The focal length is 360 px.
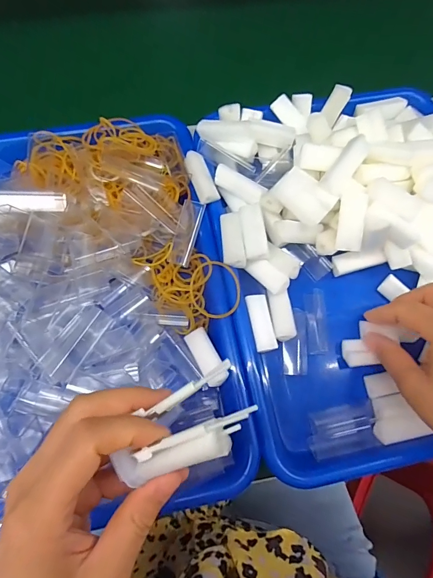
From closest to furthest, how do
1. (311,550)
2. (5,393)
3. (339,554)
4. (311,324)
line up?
(311,550) < (5,393) < (311,324) < (339,554)

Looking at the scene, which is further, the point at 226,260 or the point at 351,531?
the point at 351,531

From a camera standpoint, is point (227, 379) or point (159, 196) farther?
point (159, 196)

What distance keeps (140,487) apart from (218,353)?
119 mm

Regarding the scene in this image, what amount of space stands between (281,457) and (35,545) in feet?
0.553

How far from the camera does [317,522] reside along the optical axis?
39.9 centimetres

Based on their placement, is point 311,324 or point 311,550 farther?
point 311,324

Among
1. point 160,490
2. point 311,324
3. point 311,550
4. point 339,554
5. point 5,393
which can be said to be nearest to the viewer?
point 160,490

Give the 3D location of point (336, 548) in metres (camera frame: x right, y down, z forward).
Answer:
(0.131, 0.282, 0.390)

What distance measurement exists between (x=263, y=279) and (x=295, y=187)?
7.8 cm

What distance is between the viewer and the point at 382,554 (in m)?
0.754

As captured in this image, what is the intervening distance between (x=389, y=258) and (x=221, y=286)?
0.145 meters

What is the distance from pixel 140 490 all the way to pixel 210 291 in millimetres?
160

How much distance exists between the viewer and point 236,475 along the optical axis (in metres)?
0.253

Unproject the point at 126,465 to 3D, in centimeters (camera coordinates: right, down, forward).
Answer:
(-4.5, 8.7, 17.6)

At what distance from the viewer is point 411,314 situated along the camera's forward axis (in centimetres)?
25.4

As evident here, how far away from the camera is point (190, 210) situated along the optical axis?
0.313 meters

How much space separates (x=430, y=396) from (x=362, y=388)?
6.6 cm

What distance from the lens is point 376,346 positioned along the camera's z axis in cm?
28.0

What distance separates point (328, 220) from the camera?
1.016 ft

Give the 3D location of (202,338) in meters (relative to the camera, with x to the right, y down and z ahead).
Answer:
(-0.011, 0.039, 0.285)

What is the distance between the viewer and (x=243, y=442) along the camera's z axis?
261 millimetres

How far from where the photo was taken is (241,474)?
9.98 inches
